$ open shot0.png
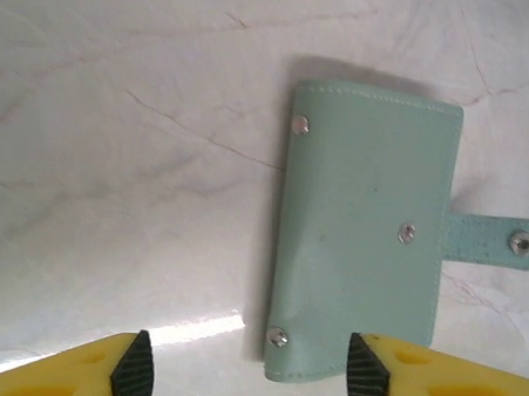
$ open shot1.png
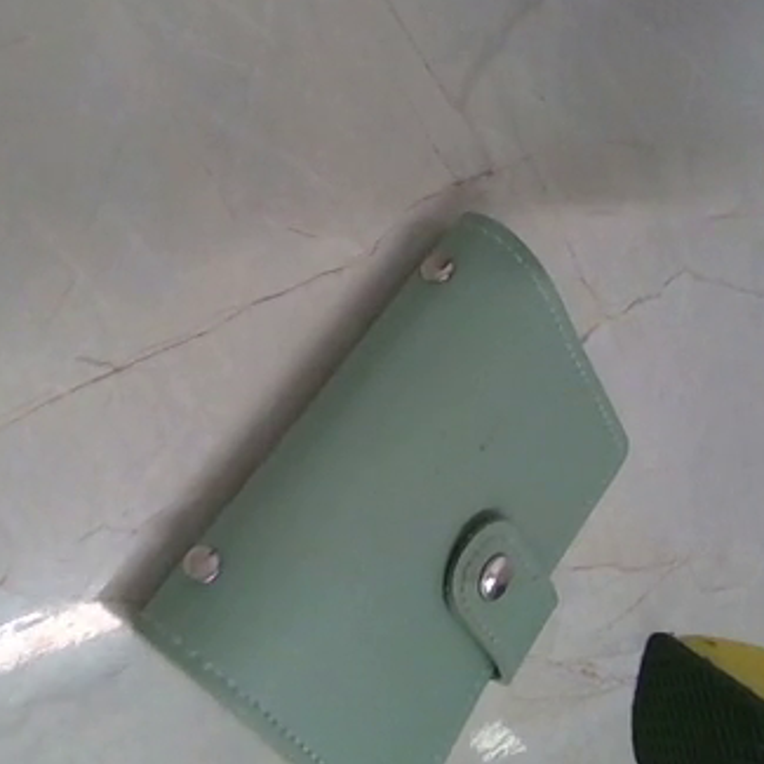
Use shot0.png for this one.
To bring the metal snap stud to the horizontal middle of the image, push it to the left.
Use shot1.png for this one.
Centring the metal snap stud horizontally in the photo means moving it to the right.
